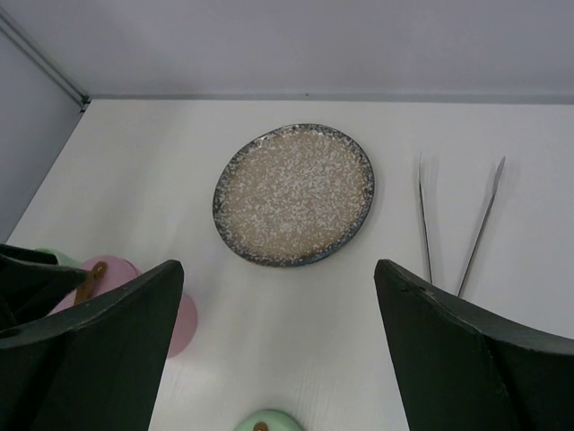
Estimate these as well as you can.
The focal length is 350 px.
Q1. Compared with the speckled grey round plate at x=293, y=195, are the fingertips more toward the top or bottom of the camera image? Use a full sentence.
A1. The fingertips are nearer the bottom of the camera image than the speckled grey round plate at x=293, y=195.

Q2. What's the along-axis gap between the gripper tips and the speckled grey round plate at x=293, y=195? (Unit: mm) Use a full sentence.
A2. The speckled grey round plate at x=293, y=195 lies ahead of the gripper tips, along the gripper axis, by 332 mm.

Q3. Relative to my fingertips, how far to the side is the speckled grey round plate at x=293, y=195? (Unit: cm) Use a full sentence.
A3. The sideways correction needed to align the end effector with the speckled grey round plate at x=293, y=195 is 1.6 cm right.

